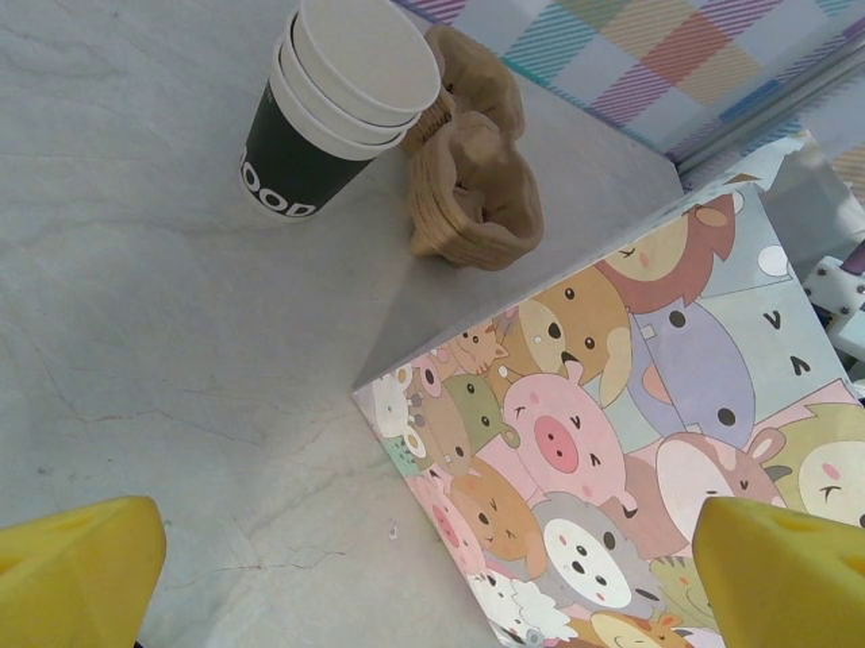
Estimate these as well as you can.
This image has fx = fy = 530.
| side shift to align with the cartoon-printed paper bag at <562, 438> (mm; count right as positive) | 60 |
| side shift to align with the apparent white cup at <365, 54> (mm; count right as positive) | -32 |
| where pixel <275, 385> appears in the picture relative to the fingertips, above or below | above |
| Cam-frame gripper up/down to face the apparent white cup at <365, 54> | up |
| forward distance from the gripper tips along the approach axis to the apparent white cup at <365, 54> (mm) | 247 |
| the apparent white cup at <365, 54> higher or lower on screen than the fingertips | higher |
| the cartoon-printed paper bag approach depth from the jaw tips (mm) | 120 |
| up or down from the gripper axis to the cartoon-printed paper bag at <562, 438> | down |
